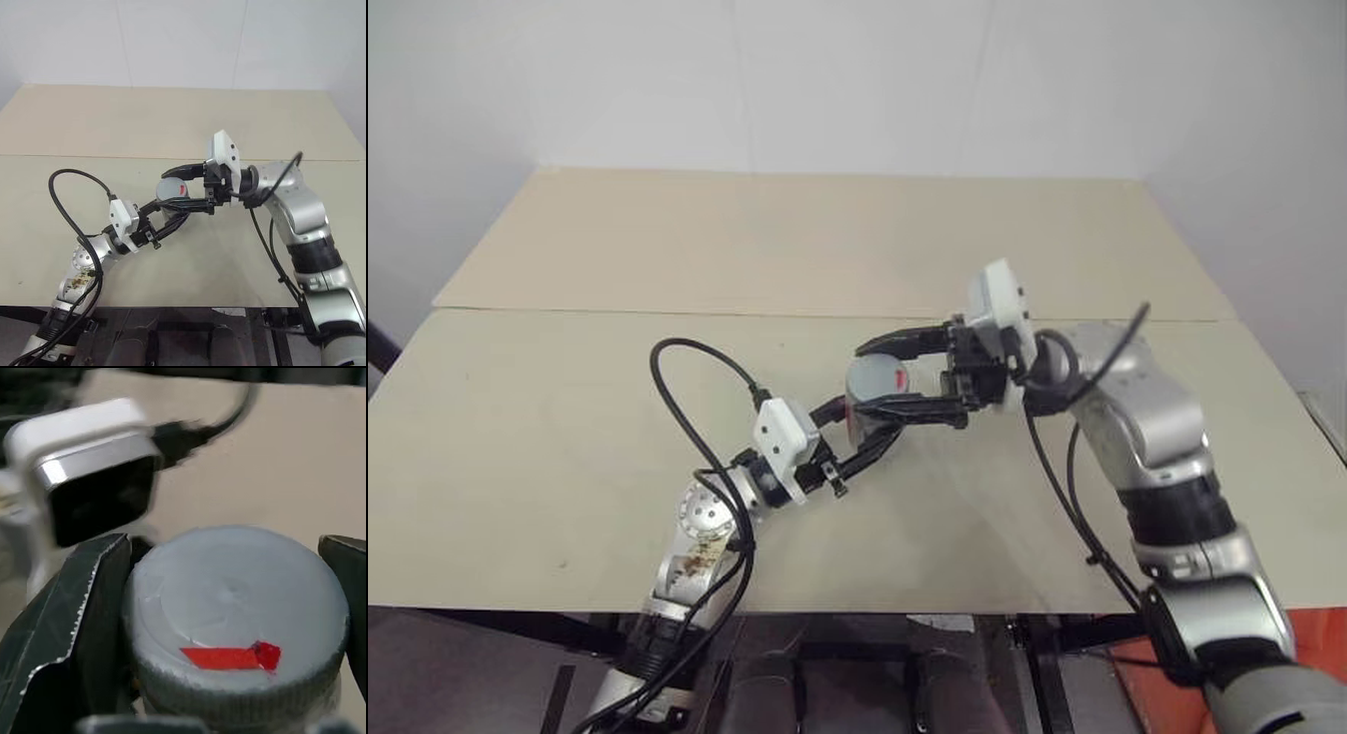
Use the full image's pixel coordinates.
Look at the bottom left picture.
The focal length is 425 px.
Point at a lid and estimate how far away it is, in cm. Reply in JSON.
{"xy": [231, 605], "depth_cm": 7.8}
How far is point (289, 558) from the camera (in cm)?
8.9
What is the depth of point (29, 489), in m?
0.142
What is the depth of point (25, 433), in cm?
13.9
